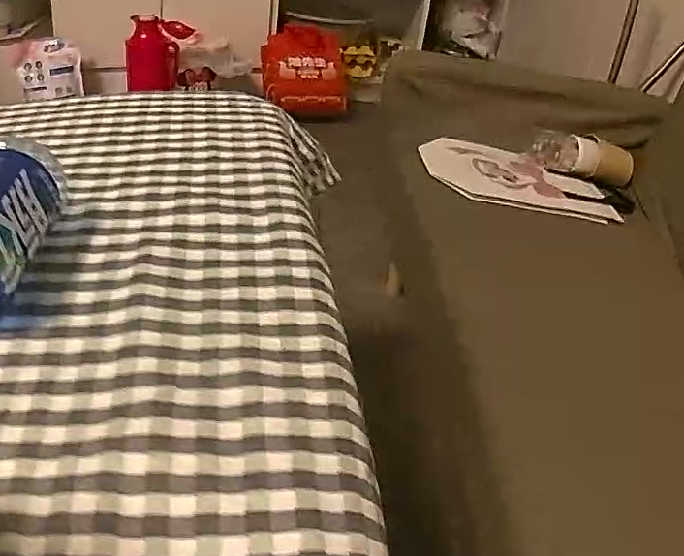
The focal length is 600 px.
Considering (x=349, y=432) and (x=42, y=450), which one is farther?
(x=349, y=432)

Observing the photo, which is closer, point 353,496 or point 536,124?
point 353,496

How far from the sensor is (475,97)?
40.44 inches

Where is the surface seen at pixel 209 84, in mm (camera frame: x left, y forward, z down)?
(358, 1658, -578)

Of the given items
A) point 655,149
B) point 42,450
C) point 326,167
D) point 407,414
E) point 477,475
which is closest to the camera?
point 42,450

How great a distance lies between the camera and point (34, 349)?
27.0 cm

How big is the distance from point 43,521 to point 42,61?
1.78m

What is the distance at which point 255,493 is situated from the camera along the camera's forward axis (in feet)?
0.73

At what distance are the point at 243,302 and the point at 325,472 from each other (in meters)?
0.12

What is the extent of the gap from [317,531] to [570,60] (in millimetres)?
1703

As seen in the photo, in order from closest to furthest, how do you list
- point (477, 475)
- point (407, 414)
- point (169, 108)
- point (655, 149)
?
point (169, 108)
point (477, 475)
point (407, 414)
point (655, 149)

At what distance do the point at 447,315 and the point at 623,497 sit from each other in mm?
292

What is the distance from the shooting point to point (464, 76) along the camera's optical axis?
1.01 meters

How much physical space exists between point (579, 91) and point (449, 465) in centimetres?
77.9

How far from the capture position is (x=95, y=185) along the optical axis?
401mm

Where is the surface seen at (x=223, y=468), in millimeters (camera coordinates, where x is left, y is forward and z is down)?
(48, 232, 78)

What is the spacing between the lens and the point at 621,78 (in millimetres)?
1300

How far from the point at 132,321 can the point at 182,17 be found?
1.70 meters

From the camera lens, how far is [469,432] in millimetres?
597

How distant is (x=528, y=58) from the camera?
1857 mm

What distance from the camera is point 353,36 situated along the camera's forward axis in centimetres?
195.4

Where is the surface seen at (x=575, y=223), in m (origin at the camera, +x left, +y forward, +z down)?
(-0.376, 0.916, -0.103)
